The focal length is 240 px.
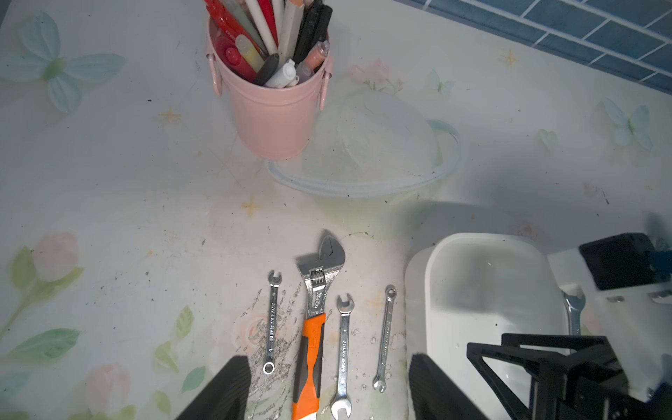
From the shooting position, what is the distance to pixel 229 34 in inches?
7.27

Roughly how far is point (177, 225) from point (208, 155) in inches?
3.24

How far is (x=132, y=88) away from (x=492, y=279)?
502 millimetres

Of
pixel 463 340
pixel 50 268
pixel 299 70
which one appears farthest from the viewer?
pixel 463 340

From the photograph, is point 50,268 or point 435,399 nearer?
point 435,399

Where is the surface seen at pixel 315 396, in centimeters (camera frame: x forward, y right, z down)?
(24.6, -1.3, 16.8)

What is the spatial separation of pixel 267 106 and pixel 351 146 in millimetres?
140

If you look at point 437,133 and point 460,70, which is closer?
point 437,133

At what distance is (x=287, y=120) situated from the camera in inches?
8.72

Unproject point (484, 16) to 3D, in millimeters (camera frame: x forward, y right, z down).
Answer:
(393, 260, -325)

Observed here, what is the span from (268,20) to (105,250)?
0.865 feet

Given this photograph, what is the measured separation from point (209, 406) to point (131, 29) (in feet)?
1.31

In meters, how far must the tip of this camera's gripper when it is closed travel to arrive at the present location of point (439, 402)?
0.04

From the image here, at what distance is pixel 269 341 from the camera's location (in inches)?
10.02

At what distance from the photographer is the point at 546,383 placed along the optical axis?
16.3 cm

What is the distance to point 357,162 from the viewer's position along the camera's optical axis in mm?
309

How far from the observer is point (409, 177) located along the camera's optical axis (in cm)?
32.0

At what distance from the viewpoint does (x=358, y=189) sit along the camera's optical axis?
304 millimetres

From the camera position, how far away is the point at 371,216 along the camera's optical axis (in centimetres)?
30.1

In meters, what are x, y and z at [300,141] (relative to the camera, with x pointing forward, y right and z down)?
(0.269, -0.033, -0.088)

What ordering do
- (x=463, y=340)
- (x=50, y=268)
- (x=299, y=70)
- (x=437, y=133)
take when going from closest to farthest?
(x=299, y=70) → (x=50, y=268) → (x=463, y=340) → (x=437, y=133)

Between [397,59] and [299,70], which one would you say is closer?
[299,70]

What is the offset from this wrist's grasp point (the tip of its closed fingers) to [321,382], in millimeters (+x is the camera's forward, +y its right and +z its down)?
(165, -8, 112)

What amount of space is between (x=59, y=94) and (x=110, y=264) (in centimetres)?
18.6

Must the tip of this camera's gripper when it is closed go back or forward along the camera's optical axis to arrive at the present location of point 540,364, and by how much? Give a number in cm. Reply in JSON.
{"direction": "forward", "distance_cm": 7.7}

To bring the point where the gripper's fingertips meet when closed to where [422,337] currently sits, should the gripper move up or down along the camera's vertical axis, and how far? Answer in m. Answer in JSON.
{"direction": "down", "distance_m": 0.052}

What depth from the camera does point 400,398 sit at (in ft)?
0.88
